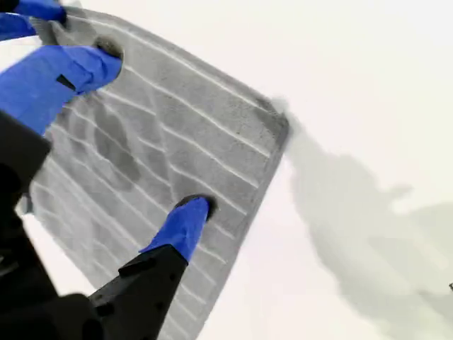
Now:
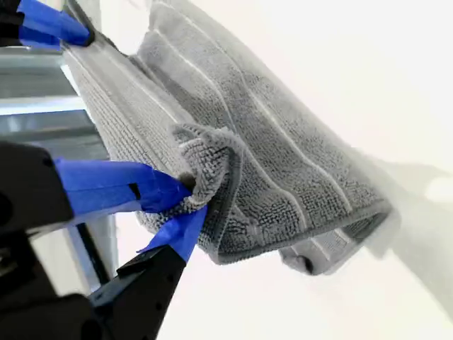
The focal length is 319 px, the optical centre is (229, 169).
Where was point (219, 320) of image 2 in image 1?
out of view
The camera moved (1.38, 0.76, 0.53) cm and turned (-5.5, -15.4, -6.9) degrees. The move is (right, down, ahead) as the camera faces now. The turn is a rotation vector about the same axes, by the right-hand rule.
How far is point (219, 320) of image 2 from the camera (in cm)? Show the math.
In image 1: out of view, so can't triangulate
Depth ≈ 35.4 cm
